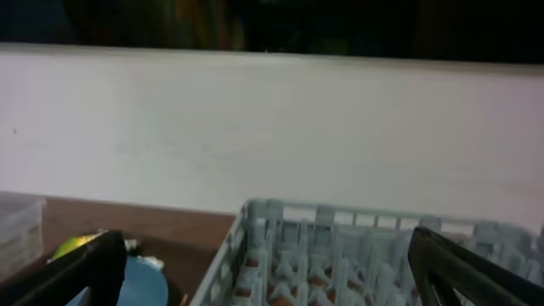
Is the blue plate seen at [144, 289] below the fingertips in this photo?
yes
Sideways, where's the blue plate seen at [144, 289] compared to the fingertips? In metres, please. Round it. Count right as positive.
-0.17
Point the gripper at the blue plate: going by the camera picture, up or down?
down
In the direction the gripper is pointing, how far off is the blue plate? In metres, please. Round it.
0.19
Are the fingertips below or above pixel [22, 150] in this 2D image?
below
